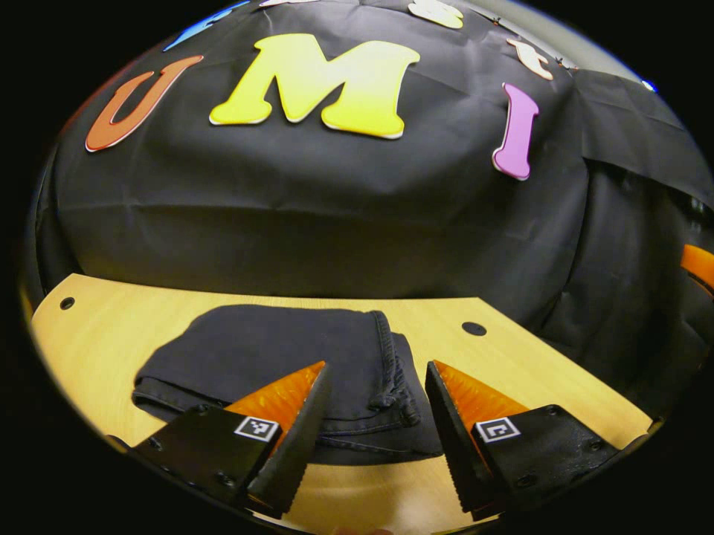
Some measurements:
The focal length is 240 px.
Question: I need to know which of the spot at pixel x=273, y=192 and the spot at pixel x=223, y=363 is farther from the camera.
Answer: the spot at pixel x=273, y=192

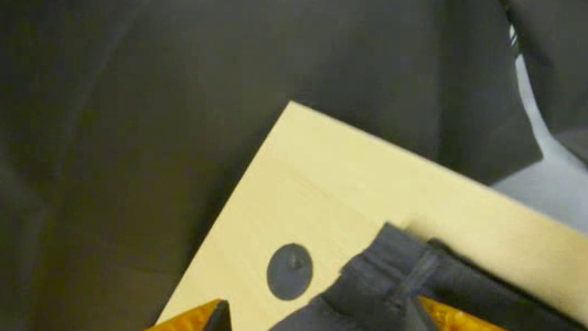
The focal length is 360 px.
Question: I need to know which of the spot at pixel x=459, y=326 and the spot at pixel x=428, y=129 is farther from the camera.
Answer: the spot at pixel x=428, y=129

